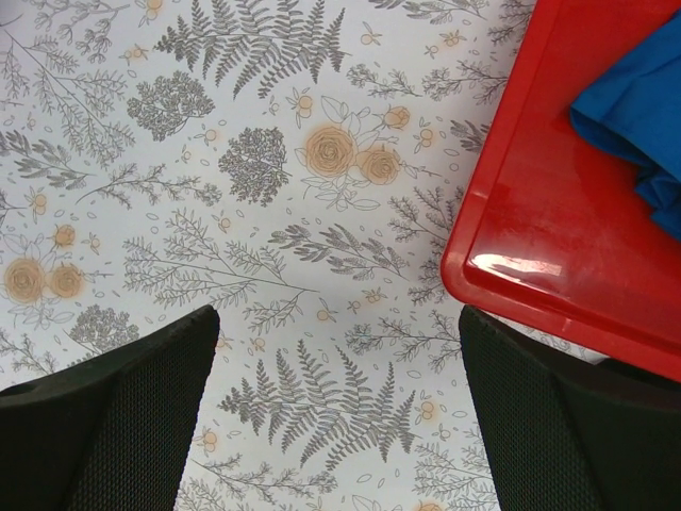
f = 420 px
**Question:** Should someone behind the camera, looking the same way, grab the red tray @ column 557, row 249 with their right or left hand to avoid reaching across their body?
**Answer:** Right

**Question:** Would the left arm have the shorter reach to the red tray @ column 557, row 249, if arms stood at the photo's left and right edges?
**Answer:** No

